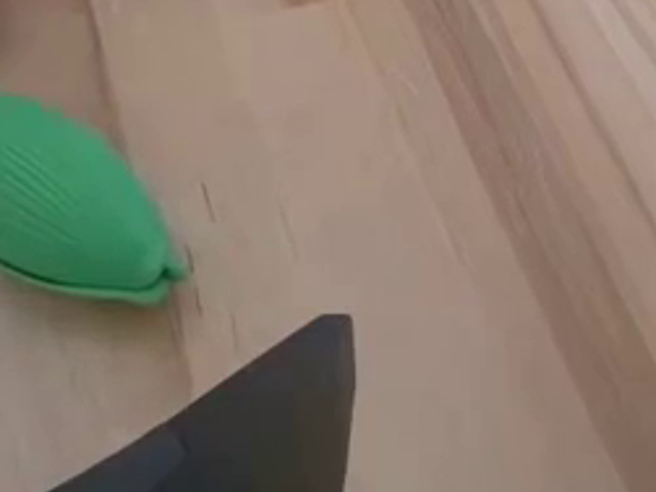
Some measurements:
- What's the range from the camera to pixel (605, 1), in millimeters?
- 328 mm
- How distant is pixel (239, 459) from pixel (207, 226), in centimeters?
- 22.2 cm
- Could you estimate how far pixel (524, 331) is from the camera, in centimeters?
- 26.8 cm
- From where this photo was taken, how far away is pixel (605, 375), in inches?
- 10.3 in
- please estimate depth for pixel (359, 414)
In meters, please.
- 0.259 m
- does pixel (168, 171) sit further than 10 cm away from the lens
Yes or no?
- Yes
